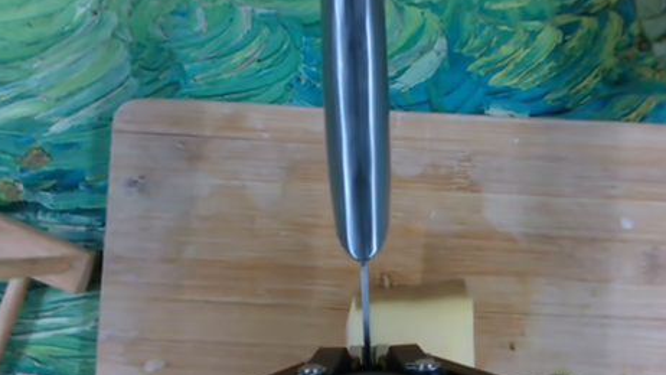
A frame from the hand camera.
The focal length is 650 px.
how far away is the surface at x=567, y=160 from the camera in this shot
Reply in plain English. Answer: In camera coordinates, the surface at x=567, y=160 has a depth of 309 mm.
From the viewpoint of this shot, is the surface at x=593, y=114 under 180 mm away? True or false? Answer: False
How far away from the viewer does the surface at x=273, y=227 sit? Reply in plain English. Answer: Seen from the camera, the surface at x=273, y=227 lies at a depth of 318 mm.
